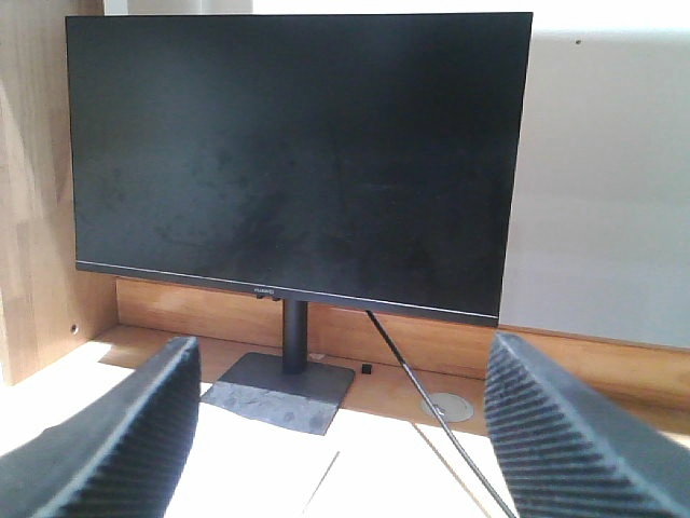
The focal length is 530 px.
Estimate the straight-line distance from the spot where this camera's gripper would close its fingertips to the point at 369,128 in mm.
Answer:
487

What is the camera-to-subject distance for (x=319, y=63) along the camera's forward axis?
1.909 ft

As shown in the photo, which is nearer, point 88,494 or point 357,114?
point 88,494

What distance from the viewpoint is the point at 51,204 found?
2.458 ft

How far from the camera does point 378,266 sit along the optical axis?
60.6 centimetres

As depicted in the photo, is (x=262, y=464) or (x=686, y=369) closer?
(x=262, y=464)

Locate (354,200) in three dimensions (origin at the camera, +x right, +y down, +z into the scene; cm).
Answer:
(0.9, -4.5, 60.0)

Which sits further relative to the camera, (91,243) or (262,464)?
(91,243)

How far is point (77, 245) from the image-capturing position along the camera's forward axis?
70.3cm

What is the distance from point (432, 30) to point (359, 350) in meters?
0.487

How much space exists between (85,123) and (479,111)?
1.565 ft

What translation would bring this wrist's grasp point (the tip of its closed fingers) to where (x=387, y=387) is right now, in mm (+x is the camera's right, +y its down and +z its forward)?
(59, 183, 641)

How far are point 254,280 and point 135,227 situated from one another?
0.563ft

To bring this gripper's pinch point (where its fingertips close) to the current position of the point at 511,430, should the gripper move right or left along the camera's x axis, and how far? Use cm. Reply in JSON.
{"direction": "right", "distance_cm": 3.3}

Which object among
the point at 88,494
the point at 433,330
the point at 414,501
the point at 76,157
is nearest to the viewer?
the point at 88,494

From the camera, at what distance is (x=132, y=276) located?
27.20 inches

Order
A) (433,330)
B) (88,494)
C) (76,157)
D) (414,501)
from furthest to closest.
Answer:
(433,330)
(76,157)
(414,501)
(88,494)

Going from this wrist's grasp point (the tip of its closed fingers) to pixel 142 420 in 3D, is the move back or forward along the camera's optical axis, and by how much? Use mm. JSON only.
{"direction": "back", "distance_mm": 33}

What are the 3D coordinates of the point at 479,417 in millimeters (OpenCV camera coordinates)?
(176, 237, 709)

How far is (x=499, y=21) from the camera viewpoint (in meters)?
0.532

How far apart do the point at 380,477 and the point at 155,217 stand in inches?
16.00

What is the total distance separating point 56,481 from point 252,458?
572mm

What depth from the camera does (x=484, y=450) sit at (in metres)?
0.644

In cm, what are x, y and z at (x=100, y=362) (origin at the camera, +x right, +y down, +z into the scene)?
(-36.7, 18.3, 79.6)

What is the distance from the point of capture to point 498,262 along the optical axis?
0.576m

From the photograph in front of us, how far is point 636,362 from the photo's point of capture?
74.5cm

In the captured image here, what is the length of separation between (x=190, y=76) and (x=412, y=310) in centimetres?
37.3
